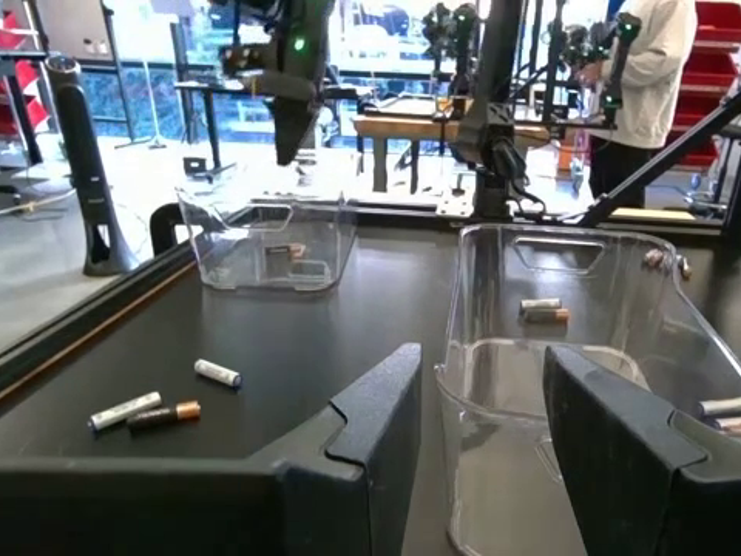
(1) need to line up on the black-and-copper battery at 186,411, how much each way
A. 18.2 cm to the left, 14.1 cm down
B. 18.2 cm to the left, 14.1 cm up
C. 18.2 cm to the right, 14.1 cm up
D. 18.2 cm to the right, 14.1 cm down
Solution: A.
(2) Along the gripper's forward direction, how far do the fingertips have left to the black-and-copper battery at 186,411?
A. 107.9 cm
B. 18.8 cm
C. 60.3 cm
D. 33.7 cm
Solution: B.
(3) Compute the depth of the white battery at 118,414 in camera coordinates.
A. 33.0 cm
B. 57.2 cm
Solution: A.
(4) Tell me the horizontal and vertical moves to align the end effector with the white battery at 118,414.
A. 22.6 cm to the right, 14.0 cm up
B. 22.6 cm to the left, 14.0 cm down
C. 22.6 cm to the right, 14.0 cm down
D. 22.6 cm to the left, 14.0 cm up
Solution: B.
